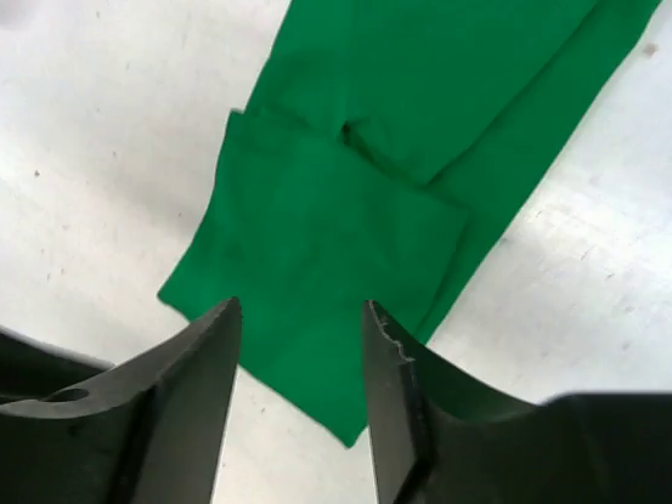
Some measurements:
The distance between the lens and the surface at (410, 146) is 332 millimetres.
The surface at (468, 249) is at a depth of 325 millimetres.
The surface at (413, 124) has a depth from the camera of 331 millimetres.
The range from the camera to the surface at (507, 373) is 321 millimetres.
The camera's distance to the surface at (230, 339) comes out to 136 millimetres.
